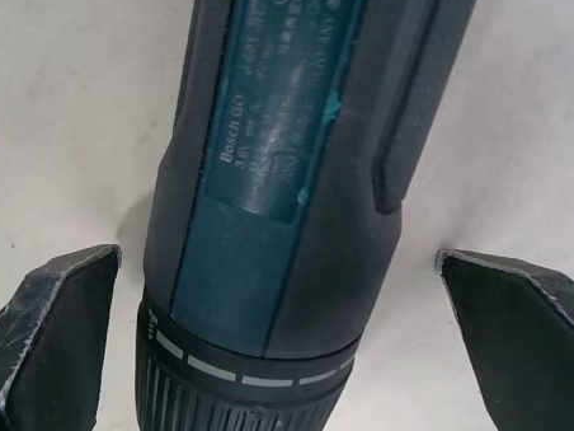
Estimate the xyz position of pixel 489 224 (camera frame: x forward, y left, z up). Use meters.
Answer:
(0.100, -0.039, -0.002)

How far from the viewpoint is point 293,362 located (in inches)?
3.20

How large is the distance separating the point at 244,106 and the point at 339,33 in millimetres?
15

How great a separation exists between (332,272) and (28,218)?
6.5 centimetres

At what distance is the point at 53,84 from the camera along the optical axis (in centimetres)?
8.8

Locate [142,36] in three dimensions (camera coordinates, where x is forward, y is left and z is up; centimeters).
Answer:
(8.4, 2.5, 3.1)

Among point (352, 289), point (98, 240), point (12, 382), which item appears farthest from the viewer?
point (98, 240)

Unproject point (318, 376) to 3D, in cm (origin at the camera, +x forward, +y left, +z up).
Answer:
(8.2, -0.5, -2.6)

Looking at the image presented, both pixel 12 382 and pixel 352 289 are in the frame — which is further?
pixel 352 289

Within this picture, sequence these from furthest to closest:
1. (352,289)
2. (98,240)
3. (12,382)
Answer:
(98,240) > (352,289) > (12,382)

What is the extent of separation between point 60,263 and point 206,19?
4.9cm

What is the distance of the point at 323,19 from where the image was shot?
0.200 ft

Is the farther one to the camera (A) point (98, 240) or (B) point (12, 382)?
(A) point (98, 240)

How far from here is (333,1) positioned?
0.198 ft

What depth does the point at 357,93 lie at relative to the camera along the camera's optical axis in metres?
0.07

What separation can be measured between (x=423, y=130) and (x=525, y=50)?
26mm

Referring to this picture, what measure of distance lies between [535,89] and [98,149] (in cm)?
7.9

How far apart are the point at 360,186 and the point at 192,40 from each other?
0.03m

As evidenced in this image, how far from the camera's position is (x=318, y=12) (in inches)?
2.39

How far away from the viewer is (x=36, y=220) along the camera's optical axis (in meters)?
0.10

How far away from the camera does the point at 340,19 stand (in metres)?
0.06

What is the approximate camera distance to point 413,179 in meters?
0.10
